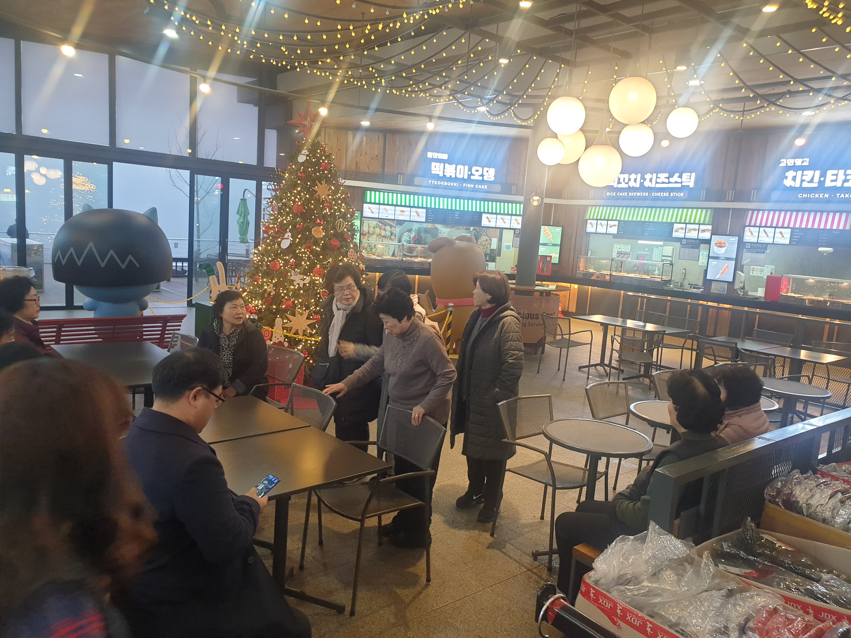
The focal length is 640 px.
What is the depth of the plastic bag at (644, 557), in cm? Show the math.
Edge pixels: (593, 582), (692, 543)
Actual size ~ 35.5 cm
Size in pixels = sqrt((692 - 593)**2 + (582 - 543)**2) = 106 px
Distance = focal length * actual size / size in pixels = 640 * 35.5 / 106 = 214.3 cm
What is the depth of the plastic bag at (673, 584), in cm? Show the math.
Edge pixels: (608, 591), (738, 584)
Actual size ~ 36.7 cm
Size in pixels = sqrt((738 - 608)**2 + (591 - 584)**2) = 130 px
Distance = focal length * actual size / size in pixels = 640 * 36.7 / 130 = 180.7 cm
